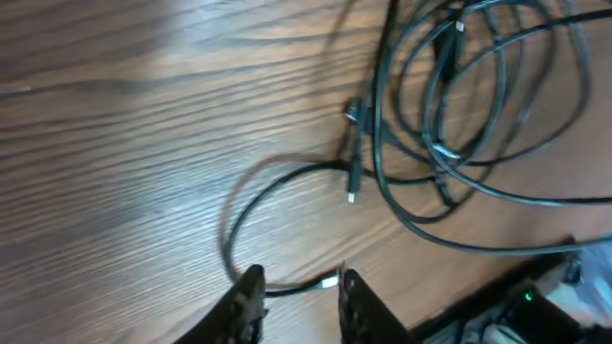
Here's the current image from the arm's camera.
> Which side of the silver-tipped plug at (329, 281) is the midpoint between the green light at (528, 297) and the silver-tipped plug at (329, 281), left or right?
Right
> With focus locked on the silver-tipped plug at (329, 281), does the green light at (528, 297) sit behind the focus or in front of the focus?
Behind the focus
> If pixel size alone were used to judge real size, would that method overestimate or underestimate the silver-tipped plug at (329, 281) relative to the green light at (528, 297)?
Overestimate
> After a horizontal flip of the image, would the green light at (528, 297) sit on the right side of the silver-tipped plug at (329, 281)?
No
